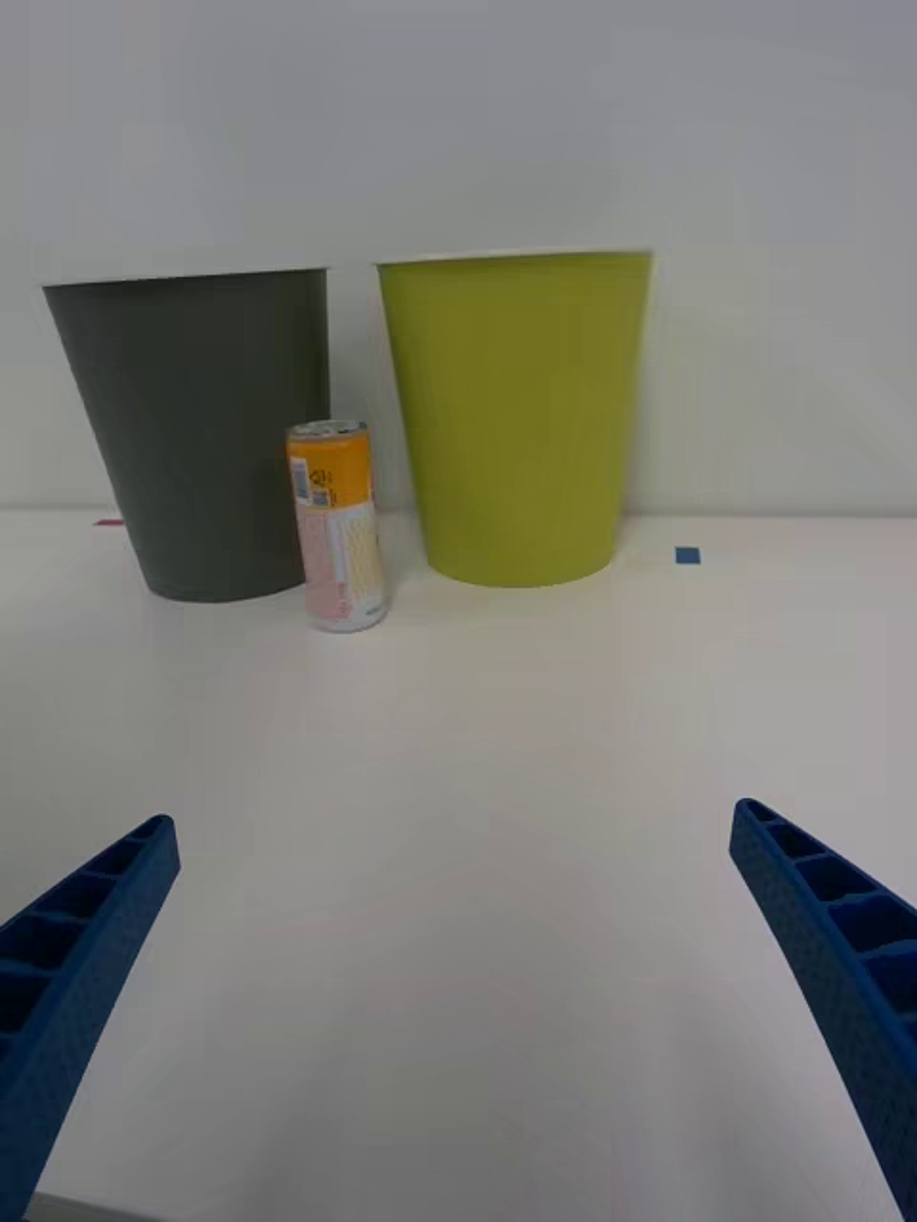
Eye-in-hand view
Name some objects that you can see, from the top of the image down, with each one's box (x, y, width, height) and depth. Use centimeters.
yellow-green bin: [378, 252, 273, 334]; 48.4 cm
dark gray bin: [44, 269, 285, 332]; 48.7 cm
orange and white can: [287, 420, 101, 212]; 45.7 cm

